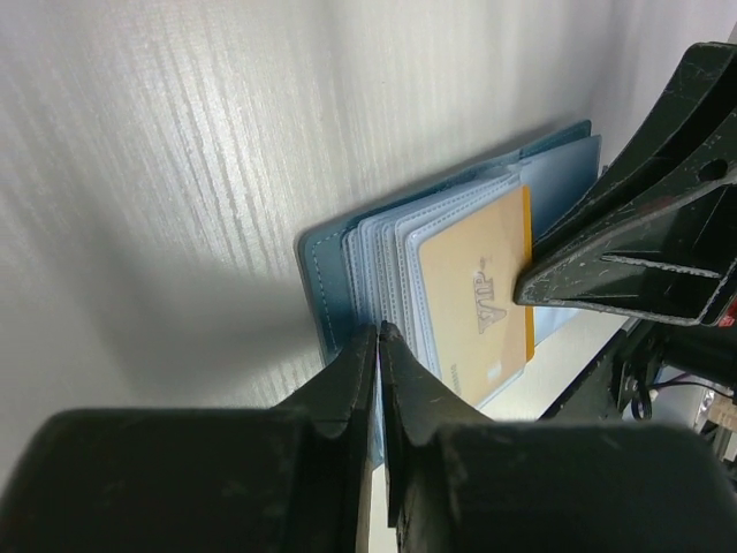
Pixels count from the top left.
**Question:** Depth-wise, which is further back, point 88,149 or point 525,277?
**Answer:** point 525,277

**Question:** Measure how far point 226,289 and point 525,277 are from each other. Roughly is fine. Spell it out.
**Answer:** twelve centimetres

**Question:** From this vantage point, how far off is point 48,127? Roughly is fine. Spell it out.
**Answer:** eight centimetres

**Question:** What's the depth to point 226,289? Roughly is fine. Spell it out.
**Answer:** twelve centimetres

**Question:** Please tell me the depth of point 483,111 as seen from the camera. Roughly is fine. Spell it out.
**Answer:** seventeen centimetres

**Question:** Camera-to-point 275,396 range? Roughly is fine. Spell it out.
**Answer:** fourteen centimetres

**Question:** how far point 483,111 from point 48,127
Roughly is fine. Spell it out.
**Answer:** fourteen centimetres

